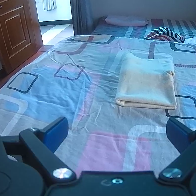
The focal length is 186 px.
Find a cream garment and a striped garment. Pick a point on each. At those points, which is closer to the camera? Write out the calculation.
Cream garment: pixel (147, 81), depth ≈ 60.8 cm
Striped garment: pixel (166, 34), depth ≈ 139.2 cm
Compare the depths: 60.8 < 139.2
Closer to the camera: cream garment
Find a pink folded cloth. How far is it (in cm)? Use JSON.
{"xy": [125, 20], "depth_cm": 214.6}
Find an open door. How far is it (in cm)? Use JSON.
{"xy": [7, 2], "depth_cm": 208.1}
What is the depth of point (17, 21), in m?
2.351
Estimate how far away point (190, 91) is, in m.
0.607
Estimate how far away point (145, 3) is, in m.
2.274
